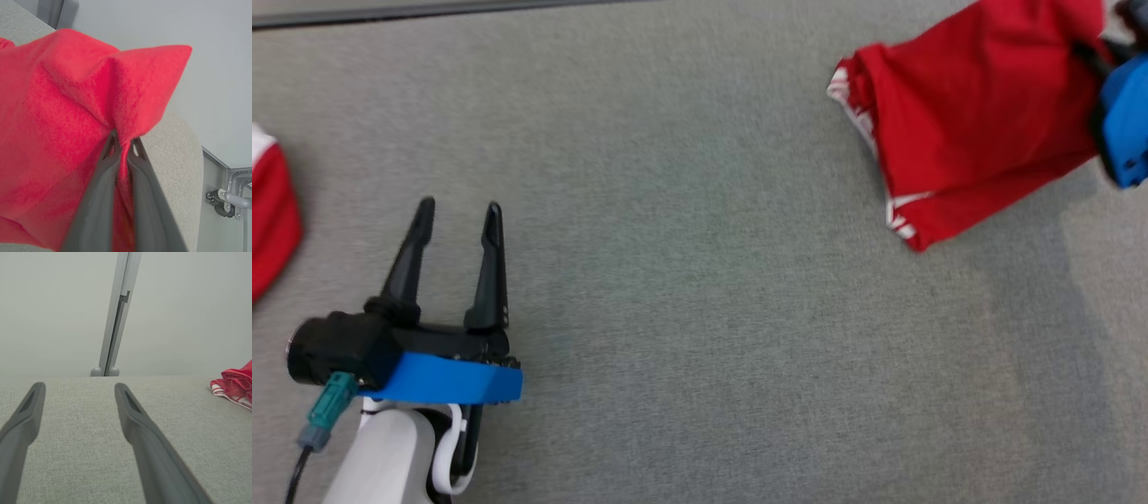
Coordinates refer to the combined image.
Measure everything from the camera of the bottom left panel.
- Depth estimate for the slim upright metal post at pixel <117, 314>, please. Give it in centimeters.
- 60.6 cm
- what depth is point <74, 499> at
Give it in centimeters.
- 14.2 cm
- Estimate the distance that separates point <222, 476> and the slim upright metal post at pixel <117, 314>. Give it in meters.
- 0.521 m
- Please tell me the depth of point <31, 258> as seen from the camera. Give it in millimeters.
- 414 mm
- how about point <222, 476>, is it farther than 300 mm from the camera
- no
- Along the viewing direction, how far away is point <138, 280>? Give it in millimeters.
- 562 mm
